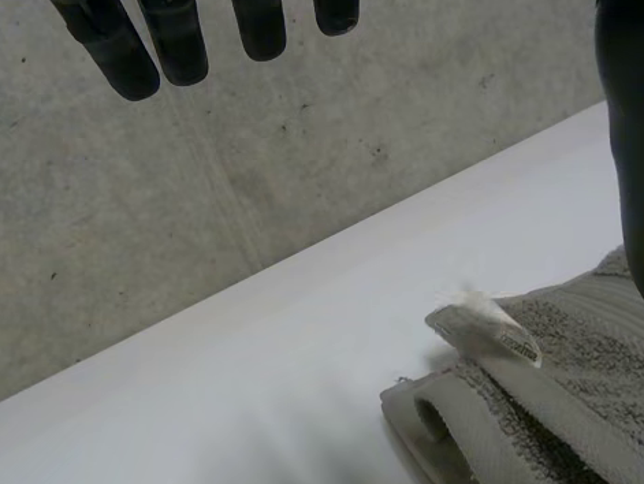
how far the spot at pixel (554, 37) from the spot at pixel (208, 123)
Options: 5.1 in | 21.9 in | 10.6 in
21.9 in
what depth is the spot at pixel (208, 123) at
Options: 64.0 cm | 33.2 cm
64.0 cm
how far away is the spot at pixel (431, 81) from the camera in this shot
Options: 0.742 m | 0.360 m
0.742 m
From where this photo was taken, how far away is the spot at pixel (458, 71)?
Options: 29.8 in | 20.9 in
29.8 in
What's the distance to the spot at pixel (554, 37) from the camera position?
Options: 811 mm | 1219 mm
811 mm
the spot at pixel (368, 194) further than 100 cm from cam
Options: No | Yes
No
